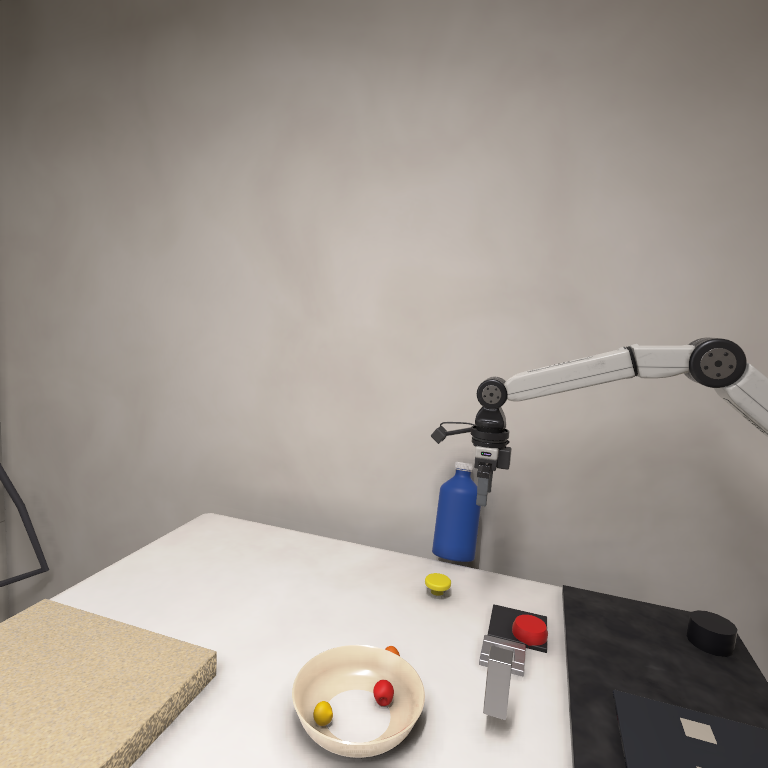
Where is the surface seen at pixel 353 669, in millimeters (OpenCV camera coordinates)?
(-46, 433, 755)

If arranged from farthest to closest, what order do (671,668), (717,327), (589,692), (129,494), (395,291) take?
(129,494)
(395,291)
(717,327)
(671,668)
(589,692)

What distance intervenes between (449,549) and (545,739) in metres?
0.476

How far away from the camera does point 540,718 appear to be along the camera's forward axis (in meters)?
0.699

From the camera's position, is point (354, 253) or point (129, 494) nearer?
point (354, 253)

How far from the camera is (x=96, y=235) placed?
1491 millimetres

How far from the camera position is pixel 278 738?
0.640 metres

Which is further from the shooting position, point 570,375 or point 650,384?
point 650,384

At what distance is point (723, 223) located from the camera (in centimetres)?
100.3

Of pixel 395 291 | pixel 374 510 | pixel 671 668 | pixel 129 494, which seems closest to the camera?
pixel 671 668

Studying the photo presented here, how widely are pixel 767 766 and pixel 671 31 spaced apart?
4.065 feet

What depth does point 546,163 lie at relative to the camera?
1.090 meters

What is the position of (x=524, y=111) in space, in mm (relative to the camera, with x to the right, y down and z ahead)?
(308, -597, 1092)

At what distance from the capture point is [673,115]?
1008 millimetres

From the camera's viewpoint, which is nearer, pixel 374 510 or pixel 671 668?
pixel 671 668

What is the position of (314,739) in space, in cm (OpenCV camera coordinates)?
(-8.6, 44.2, 62.0)

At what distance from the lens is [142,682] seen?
66.6 centimetres

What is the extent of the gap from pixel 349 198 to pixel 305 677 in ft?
3.363

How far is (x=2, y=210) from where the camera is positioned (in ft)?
5.232

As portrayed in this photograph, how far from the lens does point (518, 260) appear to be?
1131 mm

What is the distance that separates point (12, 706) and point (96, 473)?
1.095 meters

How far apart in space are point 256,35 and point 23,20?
806mm

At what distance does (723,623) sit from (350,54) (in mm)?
1417
